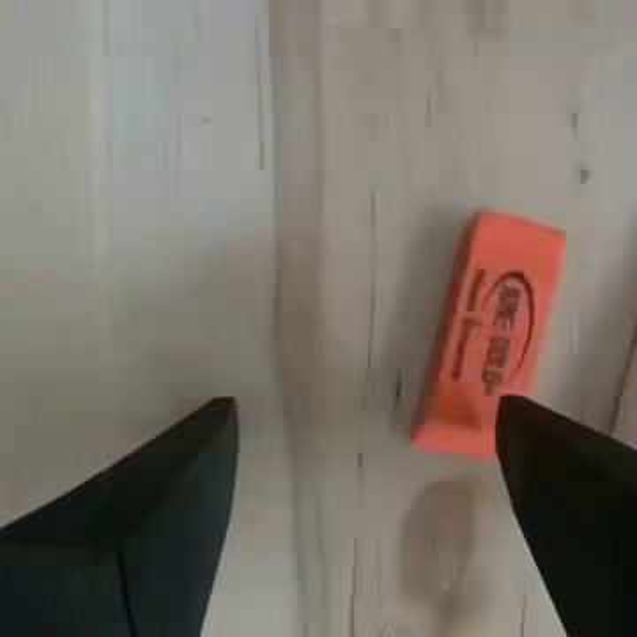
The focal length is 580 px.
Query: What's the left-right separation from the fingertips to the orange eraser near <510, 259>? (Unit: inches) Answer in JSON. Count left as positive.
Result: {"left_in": -1.0}
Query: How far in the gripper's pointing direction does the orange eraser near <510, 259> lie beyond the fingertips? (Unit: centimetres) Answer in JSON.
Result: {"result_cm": 0.8}
